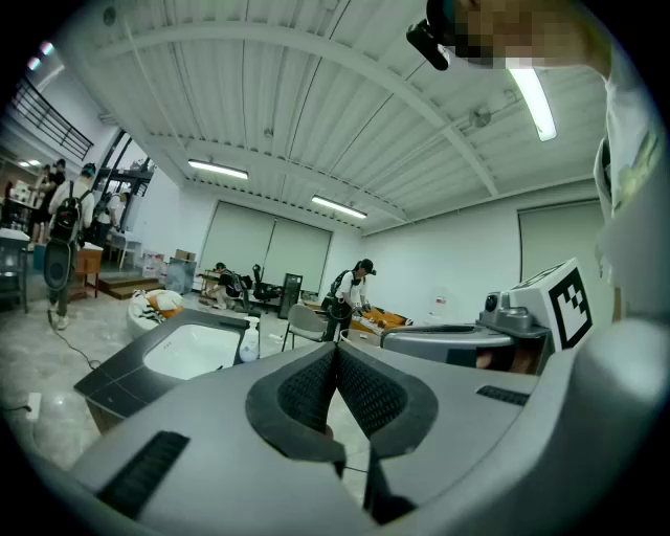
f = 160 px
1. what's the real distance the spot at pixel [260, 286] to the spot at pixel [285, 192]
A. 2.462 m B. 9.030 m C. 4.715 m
A. 2.462 m
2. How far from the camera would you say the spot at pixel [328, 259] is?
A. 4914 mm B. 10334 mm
A. 4914 mm
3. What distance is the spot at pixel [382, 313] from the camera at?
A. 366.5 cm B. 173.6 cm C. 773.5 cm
A. 366.5 cm
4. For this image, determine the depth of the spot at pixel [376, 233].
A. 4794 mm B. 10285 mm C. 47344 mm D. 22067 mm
A. 4794 mm
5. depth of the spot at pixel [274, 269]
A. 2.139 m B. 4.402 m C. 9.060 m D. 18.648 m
B. 4.402 m
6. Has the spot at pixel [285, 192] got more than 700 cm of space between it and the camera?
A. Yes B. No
B. No
